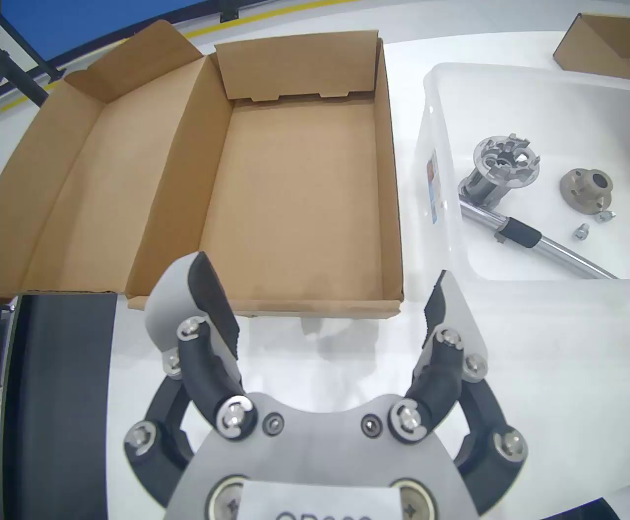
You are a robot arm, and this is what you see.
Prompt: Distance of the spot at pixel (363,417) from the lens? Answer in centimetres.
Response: 6.2 centimetres

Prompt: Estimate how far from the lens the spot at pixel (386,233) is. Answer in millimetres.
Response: 225 millimetres

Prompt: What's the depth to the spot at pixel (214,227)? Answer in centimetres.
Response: 28.1 centimetres

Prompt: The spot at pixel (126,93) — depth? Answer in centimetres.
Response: 32.1 centimetres

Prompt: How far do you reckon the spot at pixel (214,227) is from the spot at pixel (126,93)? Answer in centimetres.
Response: 25.8 centimetres

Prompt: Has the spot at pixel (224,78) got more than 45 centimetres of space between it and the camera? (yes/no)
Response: No

